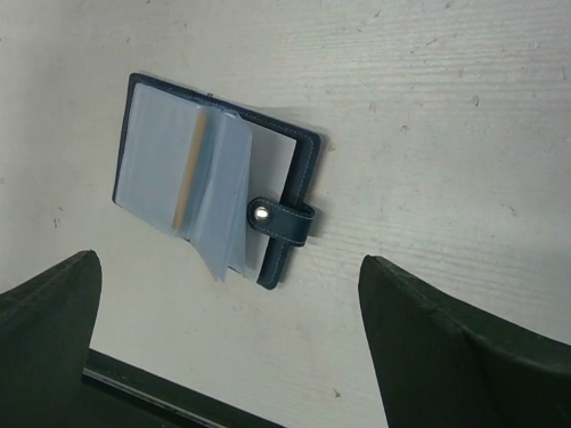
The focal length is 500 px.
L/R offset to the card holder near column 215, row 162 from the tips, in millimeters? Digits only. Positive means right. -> -11
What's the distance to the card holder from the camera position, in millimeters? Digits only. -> 330
